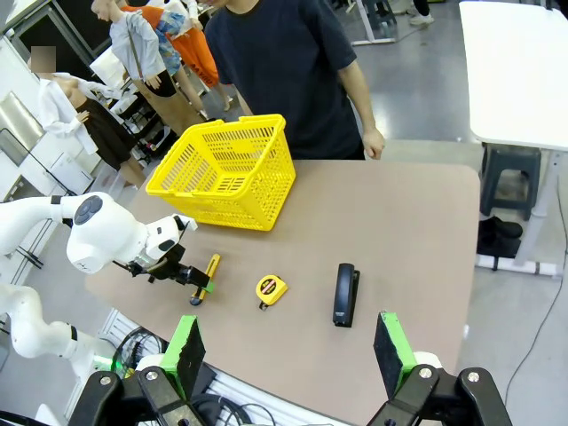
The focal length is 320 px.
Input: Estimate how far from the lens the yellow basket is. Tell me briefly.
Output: Somewhere near 100.2 centimeters.
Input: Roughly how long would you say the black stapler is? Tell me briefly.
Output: It measures roughly 12.0 centimeters.
